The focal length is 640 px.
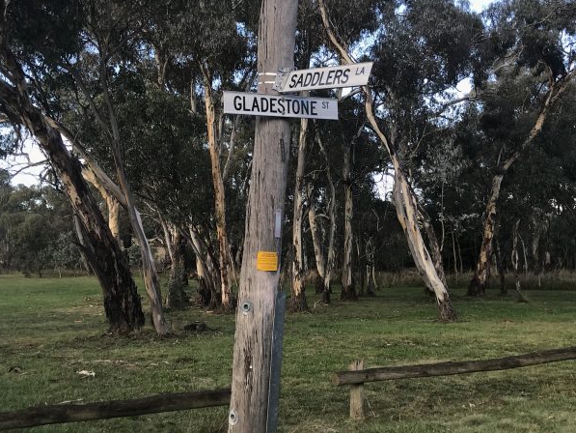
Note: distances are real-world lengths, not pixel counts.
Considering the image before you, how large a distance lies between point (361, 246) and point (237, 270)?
8.12m

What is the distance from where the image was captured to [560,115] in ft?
118

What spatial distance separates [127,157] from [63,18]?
722 centimetres

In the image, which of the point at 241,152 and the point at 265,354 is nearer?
the point at 265,354

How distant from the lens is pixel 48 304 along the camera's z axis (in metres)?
28.2

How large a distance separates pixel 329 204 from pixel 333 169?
2790mm

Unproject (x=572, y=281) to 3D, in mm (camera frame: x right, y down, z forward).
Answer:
(17718, 4048, 39280)

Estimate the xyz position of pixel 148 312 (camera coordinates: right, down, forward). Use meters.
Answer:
(-5.05, 3.46, 23.21)

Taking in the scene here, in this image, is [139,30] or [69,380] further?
[139,30]

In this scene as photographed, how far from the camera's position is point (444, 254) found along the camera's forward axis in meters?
52.3

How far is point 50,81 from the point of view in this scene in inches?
678

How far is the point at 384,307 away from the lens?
26.7 m

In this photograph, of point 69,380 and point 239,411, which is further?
point 69,380

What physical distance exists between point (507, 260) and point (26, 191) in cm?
4607

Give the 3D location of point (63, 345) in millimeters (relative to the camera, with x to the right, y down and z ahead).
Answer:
(-5101, 2919, 14648)

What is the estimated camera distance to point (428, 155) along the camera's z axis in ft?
108

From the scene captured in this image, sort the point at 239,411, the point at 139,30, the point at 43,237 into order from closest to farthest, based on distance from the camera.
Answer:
1. the point at 239,411
2. the point at 139,30
3. the point at 43,237

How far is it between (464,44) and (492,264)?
2847cm

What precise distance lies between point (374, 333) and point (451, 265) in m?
39.5

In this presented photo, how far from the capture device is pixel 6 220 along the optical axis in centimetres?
6403

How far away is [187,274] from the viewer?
143 feet

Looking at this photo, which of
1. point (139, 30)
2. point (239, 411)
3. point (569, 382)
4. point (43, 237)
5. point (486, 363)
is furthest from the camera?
point (43, 237)

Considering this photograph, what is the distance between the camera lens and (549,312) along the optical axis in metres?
22.9
